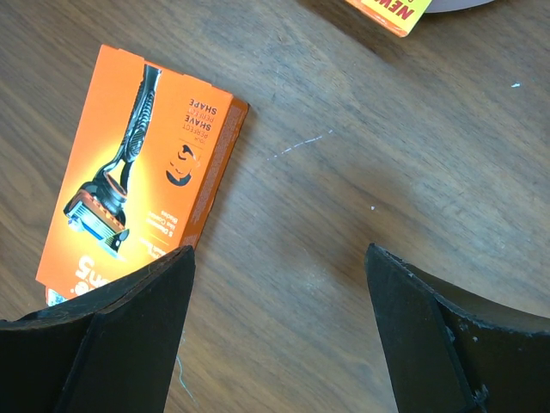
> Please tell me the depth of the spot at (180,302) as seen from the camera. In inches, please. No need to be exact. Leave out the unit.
5
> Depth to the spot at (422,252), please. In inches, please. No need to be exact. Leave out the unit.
8
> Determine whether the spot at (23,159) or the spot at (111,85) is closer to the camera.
spot at (111,85)
